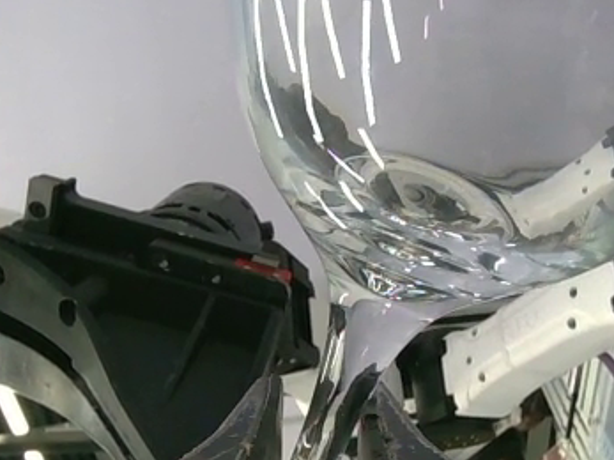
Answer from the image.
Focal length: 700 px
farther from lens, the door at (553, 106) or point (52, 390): No door visible.
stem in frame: Yes.
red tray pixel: Red tray not found.
